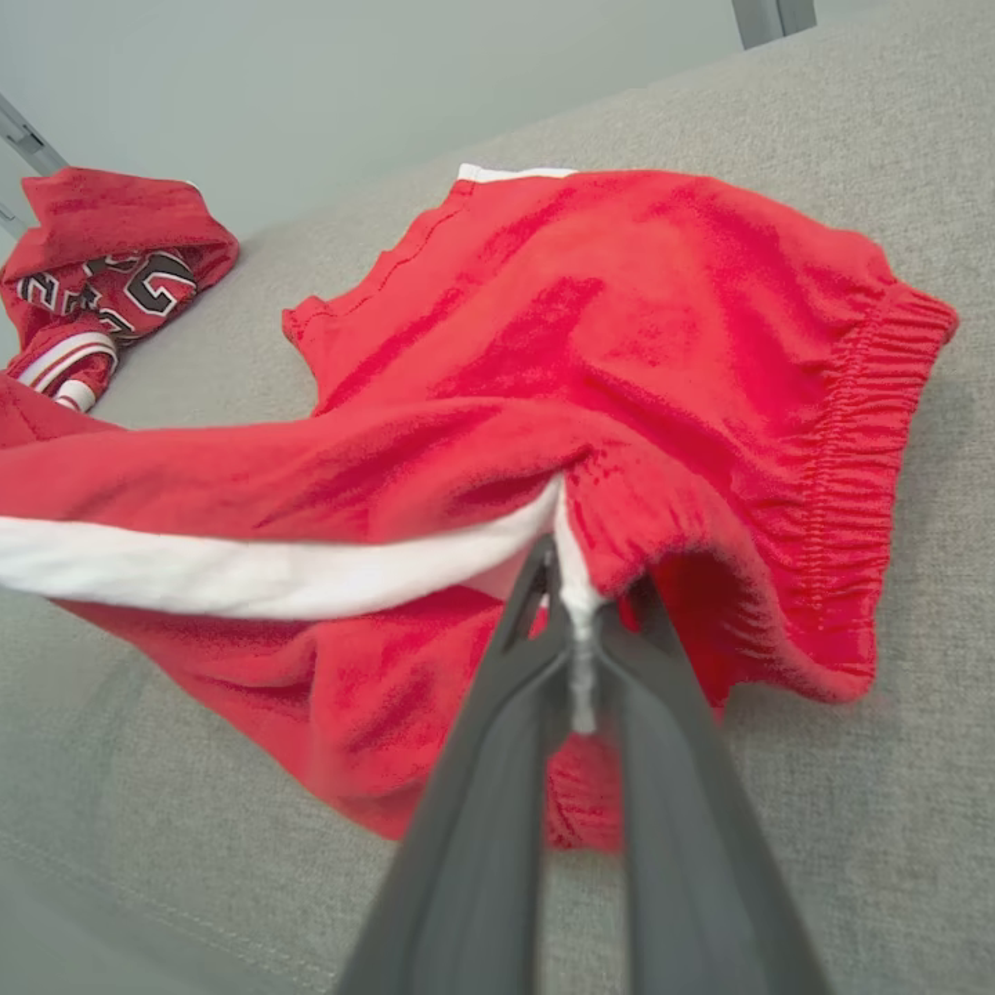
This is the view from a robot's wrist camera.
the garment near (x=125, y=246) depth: 44 centimeters
